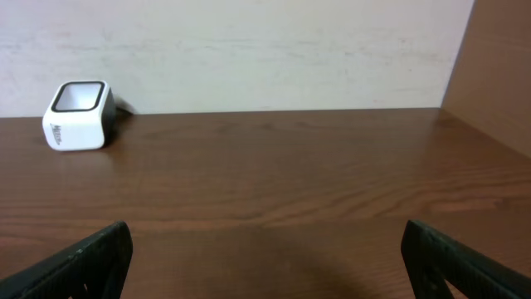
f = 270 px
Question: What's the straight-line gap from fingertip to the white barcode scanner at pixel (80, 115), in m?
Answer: It's 0.439 m.

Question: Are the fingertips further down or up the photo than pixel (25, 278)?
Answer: In the photo, the fingertips appear further up.

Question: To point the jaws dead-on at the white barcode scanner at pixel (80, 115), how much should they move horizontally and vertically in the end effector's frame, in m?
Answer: It's 0.288 m to the left and 0.056 m down in the gripper's frame.

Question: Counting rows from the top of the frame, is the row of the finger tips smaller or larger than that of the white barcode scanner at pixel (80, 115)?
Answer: The row number is larger for the finger tips.

